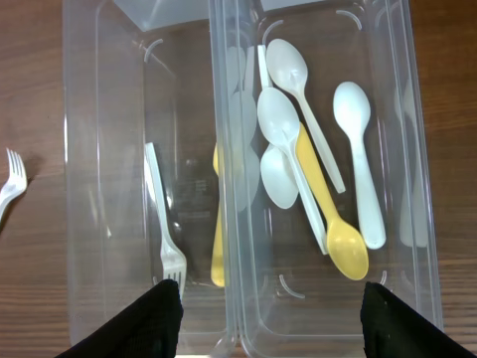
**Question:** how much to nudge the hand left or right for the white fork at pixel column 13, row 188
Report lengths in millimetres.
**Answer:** 300 to the left

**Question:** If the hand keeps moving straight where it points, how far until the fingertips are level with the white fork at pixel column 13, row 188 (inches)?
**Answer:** 10.1

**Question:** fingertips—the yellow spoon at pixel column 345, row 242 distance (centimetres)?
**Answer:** 20.9

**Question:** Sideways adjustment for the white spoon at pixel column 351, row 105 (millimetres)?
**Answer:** 74 to the right

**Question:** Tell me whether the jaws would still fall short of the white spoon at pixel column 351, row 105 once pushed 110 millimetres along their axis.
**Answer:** yes

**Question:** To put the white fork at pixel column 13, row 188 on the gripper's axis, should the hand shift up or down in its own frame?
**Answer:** down

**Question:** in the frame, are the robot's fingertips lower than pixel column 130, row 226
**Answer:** yes

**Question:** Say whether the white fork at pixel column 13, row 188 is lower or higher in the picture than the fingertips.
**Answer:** higher

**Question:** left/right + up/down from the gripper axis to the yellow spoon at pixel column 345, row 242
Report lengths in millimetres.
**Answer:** 66 to the right and 102 down

